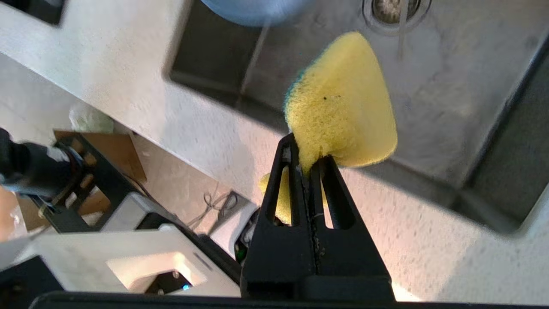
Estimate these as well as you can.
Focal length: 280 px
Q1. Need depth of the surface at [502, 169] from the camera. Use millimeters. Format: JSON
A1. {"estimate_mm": 369}

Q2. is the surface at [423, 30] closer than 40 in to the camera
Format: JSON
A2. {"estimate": true}

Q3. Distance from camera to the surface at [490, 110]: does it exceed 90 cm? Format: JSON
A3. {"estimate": false}

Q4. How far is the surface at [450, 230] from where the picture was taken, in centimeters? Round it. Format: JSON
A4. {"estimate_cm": 29}

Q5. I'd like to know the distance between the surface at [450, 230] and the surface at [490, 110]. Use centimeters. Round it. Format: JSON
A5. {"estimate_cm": 28}

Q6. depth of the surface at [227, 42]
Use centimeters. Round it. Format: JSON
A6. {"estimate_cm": 55}

